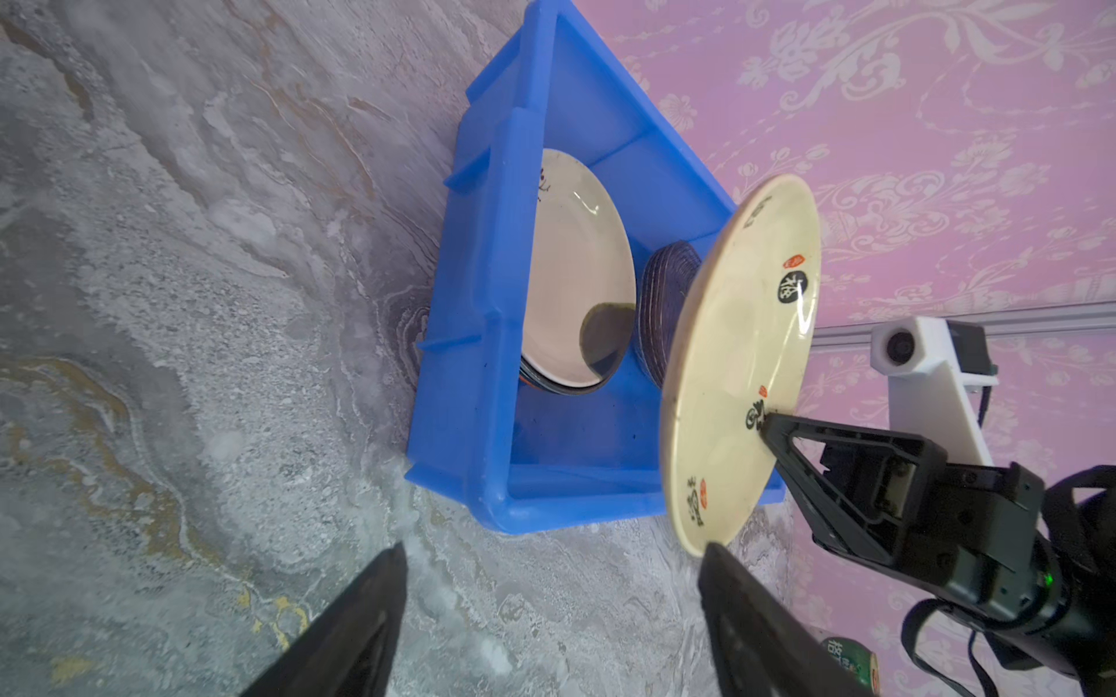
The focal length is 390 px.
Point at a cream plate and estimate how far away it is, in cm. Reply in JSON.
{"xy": [746, 323], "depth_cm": 18.9}
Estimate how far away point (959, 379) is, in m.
0.22
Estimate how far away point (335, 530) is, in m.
0.19
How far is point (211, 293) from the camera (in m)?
0.17
